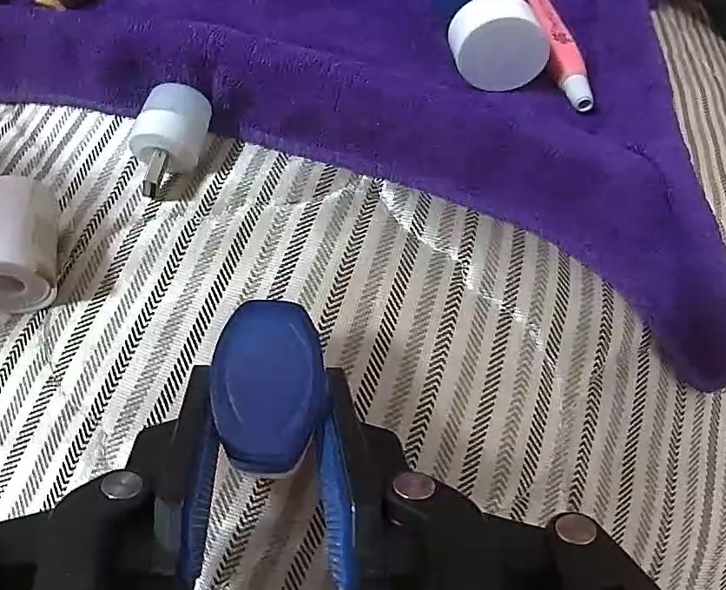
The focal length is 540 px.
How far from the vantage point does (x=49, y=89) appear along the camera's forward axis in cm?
16.1

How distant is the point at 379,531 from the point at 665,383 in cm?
11.5

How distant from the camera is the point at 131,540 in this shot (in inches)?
2.63

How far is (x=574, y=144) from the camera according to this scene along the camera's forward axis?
5.23 inches

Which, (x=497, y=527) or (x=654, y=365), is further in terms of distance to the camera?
(x=654, y=365)

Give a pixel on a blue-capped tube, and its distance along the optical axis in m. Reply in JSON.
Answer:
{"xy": [268, 396], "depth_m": 0.096}

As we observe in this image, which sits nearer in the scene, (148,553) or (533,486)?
(148,553)

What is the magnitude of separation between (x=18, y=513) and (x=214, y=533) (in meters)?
0.052

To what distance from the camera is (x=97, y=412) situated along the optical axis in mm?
124

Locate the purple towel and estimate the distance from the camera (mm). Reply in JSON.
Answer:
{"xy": [327, 5], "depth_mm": 202}

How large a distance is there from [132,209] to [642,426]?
167 mm

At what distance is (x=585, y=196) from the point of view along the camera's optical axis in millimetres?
141

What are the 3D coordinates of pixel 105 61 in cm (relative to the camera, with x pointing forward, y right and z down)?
(14.9, -8.3, -7.7)

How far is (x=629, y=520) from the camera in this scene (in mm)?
125

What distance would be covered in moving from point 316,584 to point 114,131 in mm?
157

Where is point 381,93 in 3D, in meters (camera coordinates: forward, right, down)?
(0.137, 0.006, -0.054)

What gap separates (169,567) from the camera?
63mm

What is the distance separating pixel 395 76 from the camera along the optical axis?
5.37 inches

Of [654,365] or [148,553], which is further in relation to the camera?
[654,365]
